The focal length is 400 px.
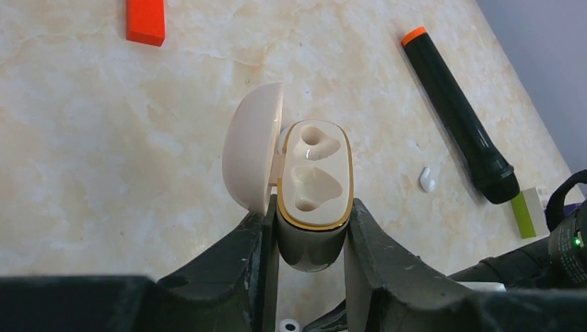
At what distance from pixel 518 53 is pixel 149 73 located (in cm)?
70.4

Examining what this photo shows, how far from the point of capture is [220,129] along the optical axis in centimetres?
32.4

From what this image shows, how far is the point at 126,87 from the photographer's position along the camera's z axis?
291 mm

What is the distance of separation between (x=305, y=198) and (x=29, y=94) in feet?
0.741

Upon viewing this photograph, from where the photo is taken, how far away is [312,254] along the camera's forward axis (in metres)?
0.118

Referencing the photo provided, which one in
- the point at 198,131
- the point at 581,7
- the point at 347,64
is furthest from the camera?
the point at 581,7

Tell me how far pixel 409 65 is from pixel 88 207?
40.8cm

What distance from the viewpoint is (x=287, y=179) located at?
0.118 metres

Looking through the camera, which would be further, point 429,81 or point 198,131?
point 429,81

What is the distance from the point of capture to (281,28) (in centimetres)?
39.8

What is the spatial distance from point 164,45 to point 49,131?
0.110m

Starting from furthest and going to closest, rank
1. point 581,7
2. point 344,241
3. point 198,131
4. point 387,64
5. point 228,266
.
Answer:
point 581,7 → point 387,64 → point 198,131 → point 344,241 → point 228,266

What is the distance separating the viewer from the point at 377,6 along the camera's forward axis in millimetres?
508

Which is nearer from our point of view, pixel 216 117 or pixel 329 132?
pixel 329 132

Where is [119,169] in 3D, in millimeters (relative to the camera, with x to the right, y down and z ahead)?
(-116, 2, 271)

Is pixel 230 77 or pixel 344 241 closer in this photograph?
pixel 344 241

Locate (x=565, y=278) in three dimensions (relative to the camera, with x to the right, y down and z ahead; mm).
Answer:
(139, 57, 197)

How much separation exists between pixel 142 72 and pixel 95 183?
9.2 cm

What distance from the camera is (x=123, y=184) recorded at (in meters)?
0.270

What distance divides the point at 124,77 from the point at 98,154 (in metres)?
0.063

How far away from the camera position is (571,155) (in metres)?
0.743

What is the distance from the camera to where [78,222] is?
0.816 ft

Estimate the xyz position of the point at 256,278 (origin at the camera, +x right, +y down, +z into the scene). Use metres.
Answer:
(-0.008, 0.025, 0.090)
